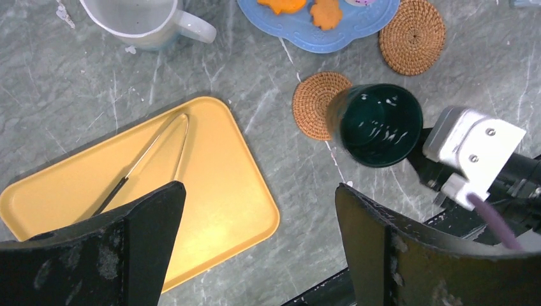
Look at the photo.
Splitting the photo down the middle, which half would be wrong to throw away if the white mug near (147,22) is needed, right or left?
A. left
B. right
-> A
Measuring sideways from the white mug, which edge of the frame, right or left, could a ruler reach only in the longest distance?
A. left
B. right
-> B
